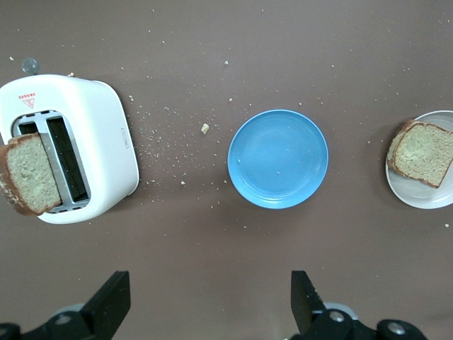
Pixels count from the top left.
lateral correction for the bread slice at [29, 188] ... left 25.5 centimetres
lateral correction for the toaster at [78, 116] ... left 20.5 centimetres
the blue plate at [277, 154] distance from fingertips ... 41.7 centimetres
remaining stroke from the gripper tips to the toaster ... 23.6 centimetres
